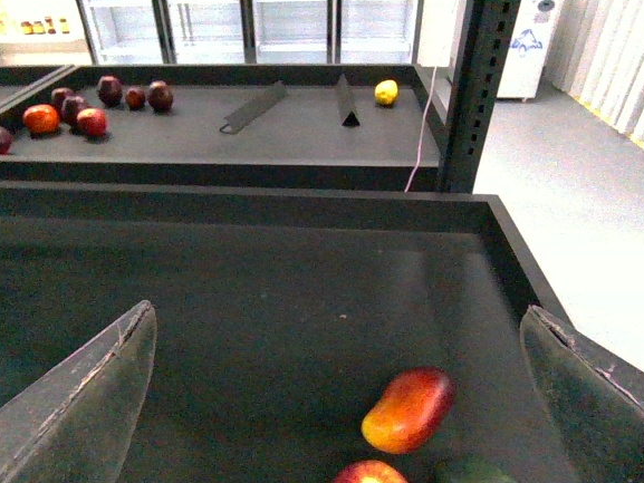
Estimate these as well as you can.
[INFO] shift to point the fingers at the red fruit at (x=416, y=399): right: 11.3cm, then down: 33.0cm
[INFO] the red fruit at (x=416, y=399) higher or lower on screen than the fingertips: lower
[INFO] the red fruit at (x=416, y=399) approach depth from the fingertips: 23.6cm
